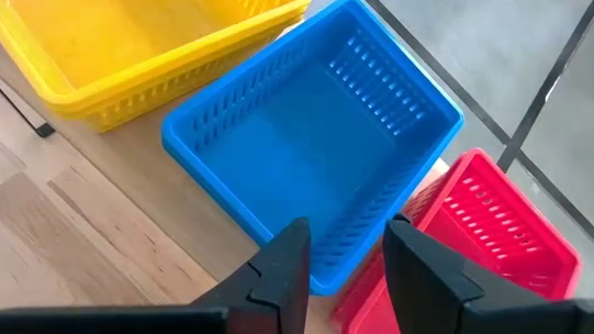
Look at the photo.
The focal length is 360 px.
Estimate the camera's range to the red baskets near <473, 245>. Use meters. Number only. 0.283
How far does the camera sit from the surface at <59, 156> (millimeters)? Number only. 347
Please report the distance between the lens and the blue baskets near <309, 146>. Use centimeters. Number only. 25.5
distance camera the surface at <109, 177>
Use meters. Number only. 0.218
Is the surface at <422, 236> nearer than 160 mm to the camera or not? Yes
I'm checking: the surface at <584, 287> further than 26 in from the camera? Yes
